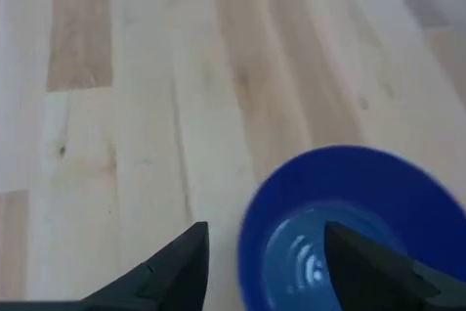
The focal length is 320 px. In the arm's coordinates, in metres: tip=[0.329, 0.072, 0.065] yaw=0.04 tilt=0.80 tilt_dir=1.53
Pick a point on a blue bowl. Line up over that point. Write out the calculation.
Blue bowl: pixel (349, 185)
Spot straight below the gripper: (247, 263)
Offset right in the image ≈ 0.053 m
Offset up in the image ≈ 0.038 m
Image right, in the arm's axes = (cos(yaw), sin(yaw)) = (cos(0.04), sin(0.04)) = (0.999, 0.040)
Image up, in the arm's axes = (-sin(yaw), cos(yaw)) = (-0.040, 0.999)
Move = offset right × image right + offset up × image up = 0.053 × (0.999, 0.040) + 0.038 × (-0.040, 0.999) = (0.051, 0.040) m
New position = tip + move = (0.329, 0.072) + (0.051, 0.040) = (0.380, 0.112) m
Length of the move = √(0.051² + 0.040²) = 0.065 m
Already lined up (within 0.02 m)? 0.065 ≥ 0.02, so no
